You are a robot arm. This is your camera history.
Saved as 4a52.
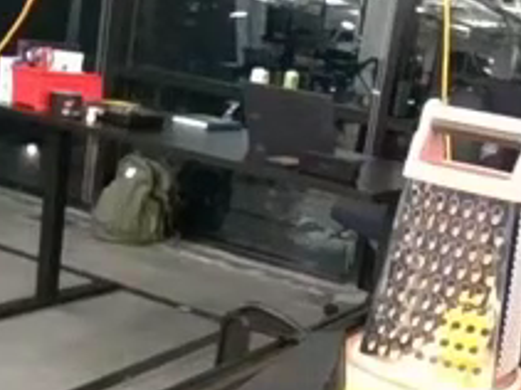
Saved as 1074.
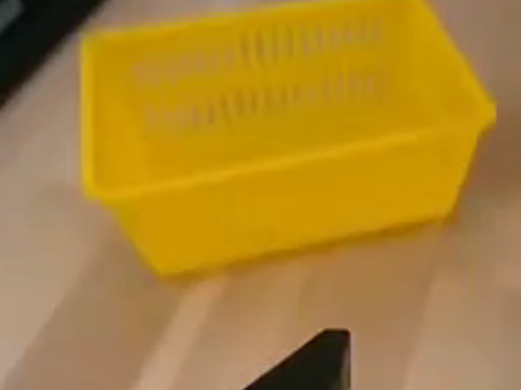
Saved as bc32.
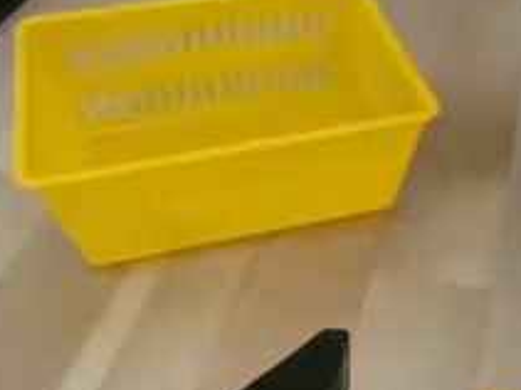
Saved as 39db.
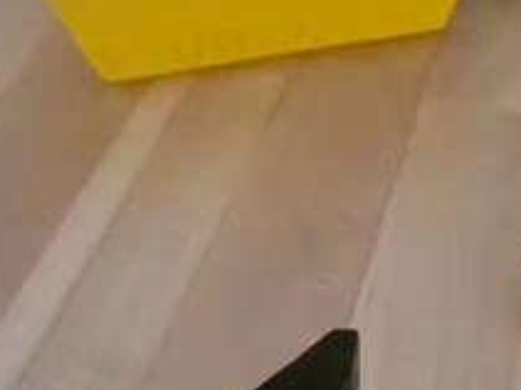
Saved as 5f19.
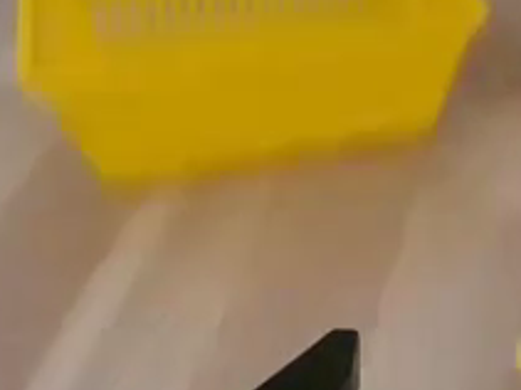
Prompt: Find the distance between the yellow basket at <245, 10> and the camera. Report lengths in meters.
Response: 0.36

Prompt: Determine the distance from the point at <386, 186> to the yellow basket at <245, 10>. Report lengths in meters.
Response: 0.11

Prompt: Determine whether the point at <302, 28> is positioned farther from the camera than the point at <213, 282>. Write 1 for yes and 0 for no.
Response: 1

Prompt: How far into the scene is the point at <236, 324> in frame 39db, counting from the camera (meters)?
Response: 0.22

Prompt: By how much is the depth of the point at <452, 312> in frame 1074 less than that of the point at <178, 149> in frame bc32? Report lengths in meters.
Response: 0.09

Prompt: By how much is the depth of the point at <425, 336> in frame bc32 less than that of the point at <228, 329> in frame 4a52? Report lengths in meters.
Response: 0.44

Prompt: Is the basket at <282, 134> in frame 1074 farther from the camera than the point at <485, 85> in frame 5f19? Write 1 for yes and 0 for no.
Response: 1

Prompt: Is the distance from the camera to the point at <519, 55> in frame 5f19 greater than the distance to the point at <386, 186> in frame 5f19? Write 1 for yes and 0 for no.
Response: 1

